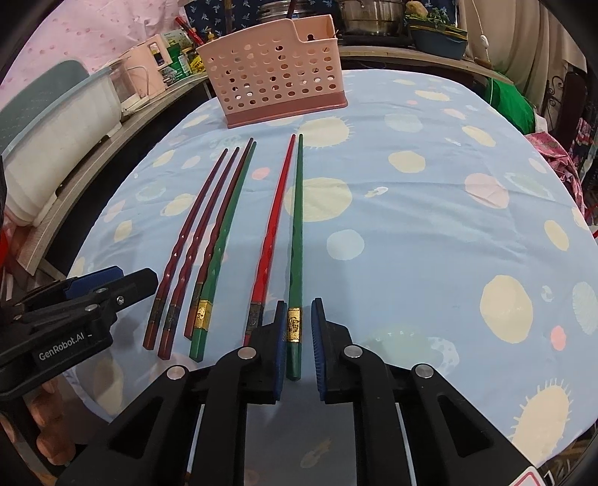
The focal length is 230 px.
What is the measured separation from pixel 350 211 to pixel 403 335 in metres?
0.094

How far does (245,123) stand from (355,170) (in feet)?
0.679

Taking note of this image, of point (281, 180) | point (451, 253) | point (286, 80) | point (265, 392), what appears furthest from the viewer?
point (286, 80)

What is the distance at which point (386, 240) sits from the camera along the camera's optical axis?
0.472ft

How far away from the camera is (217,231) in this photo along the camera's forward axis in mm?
176

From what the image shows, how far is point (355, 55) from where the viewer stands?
511 mm

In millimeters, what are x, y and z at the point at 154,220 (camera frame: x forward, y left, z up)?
(213, 157, 33)

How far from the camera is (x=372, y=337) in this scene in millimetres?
113

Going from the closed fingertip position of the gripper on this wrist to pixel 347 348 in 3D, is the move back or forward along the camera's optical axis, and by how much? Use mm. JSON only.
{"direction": "back", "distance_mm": 51}

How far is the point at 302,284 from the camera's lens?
5.44 inches

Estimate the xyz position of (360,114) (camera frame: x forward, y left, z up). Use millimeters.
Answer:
(249, -75, 172)

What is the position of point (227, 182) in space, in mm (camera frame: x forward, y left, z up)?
(218, 74, 70)

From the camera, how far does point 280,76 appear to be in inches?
9.40

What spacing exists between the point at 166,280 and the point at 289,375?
11.8 centimetres

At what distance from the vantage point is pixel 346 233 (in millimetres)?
154

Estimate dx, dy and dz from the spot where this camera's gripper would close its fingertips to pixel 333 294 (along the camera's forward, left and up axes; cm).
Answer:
(0.2, -1.8, 1.2)

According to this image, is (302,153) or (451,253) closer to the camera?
(451,253)

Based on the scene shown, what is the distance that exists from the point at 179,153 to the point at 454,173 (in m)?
0.359

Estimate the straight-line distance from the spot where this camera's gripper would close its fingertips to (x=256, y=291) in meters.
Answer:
0.032

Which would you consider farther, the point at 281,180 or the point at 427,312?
the point at 281,180

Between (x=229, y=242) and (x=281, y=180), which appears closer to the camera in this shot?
(x=229, y=242)

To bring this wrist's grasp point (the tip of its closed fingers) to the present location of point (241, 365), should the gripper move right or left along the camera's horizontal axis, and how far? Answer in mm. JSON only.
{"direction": "left", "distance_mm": 21}

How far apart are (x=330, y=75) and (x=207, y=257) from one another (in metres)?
0.274

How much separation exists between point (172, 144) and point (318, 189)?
323 millimetres

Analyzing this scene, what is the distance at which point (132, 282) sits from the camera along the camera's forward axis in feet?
0.376

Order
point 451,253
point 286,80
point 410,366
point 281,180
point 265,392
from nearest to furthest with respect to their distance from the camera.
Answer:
point 265,392 → point 410,366 → point 451,253 → point 281,180 → point 286,80

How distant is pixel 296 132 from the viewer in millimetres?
249
